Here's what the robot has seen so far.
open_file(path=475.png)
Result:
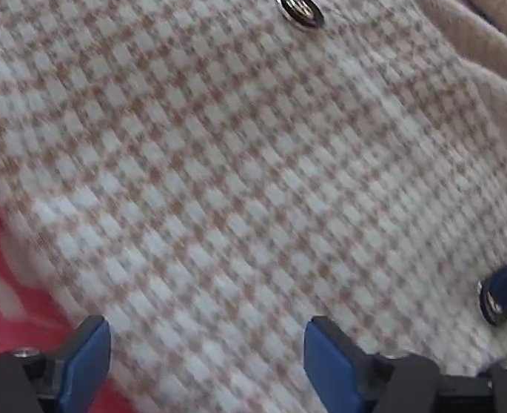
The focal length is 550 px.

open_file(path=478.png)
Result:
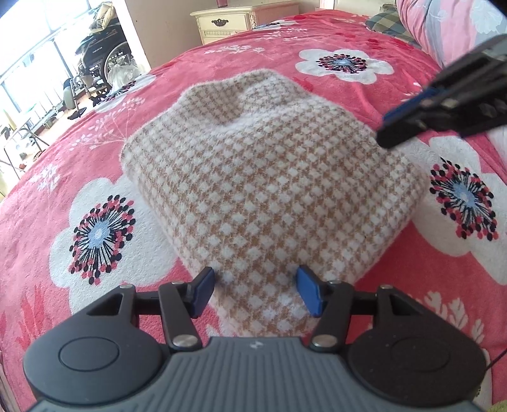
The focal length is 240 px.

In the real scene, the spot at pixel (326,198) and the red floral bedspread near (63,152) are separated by 0.590 meters, point to point.
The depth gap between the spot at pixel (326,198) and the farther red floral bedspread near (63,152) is 0.248 meters.
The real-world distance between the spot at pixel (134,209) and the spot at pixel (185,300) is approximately 0.236 meters.
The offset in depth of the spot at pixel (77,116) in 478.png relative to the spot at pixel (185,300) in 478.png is 1.480 meters.
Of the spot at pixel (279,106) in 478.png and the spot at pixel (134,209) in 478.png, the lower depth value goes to the spot at pixel (279,106) in 478.png.
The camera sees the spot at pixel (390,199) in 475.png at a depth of 0.250 meters.
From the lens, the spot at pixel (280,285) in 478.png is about 0.149 meters away.
